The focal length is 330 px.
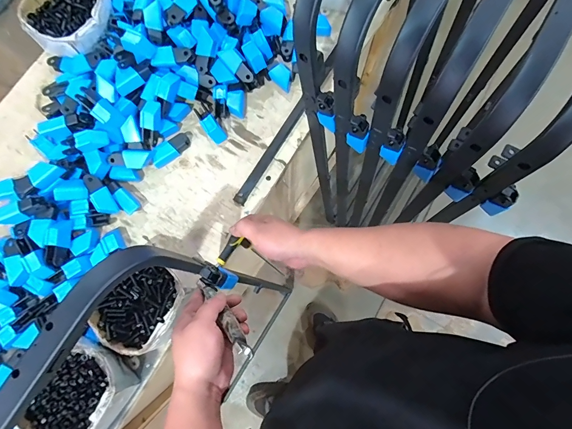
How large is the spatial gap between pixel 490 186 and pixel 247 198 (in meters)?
0.423

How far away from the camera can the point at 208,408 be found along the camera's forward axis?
1.196 feet

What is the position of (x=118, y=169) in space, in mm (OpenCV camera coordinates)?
(-339, -91, 662)

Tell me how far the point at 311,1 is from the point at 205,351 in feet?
1.469

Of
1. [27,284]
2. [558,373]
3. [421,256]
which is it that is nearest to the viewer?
[558,373]

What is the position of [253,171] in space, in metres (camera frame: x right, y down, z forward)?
(-0.067, -0.089, 0.678)

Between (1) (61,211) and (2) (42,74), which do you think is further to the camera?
(2) (42,74)

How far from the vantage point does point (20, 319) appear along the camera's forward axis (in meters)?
0.612

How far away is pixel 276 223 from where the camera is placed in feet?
1.617

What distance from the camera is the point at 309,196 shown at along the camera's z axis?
140.1cm

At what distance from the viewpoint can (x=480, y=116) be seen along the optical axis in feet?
1.425

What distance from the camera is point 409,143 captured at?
0.526 metres

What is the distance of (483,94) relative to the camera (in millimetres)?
415

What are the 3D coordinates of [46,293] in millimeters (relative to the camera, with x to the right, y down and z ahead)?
(-465, 154, 635)

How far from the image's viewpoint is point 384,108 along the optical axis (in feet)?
1.560

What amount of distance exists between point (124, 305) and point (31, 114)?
0.501 m

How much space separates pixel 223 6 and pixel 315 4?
34.1 centimetres

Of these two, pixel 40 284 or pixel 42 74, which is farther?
pixel 42 74

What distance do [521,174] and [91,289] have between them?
1.786 ft

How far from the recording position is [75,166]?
673mm

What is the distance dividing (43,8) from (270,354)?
1274 mm

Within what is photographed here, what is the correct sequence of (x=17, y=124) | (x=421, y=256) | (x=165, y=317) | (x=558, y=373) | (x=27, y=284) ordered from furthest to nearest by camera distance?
(x=17, y=124), (x=27, y=284), (x=165, y=317), (x=421, y=256), (x=558, y=373)

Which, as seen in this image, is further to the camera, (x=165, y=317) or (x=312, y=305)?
(x=312, y=305)
